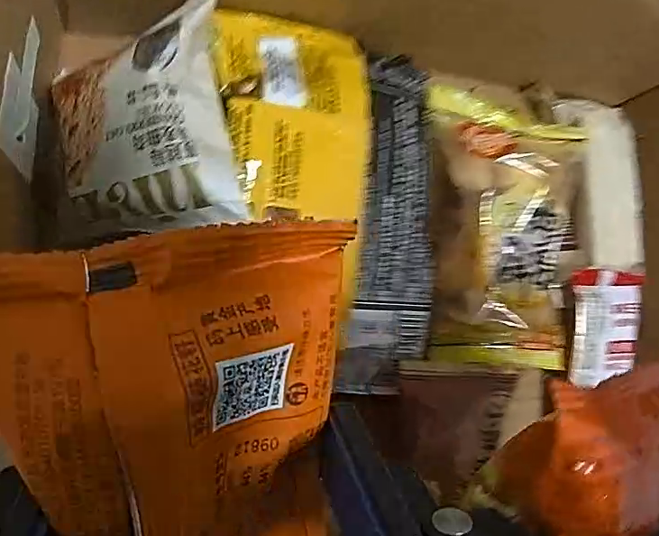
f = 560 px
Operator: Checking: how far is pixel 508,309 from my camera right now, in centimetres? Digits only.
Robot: 22.7
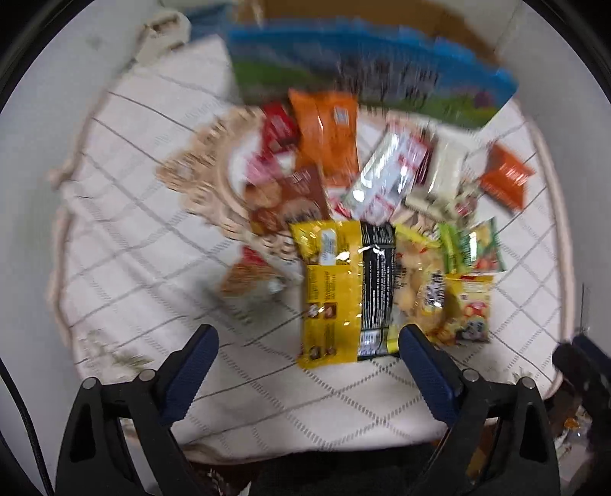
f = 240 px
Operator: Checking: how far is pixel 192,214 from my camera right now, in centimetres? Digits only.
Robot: 21.8
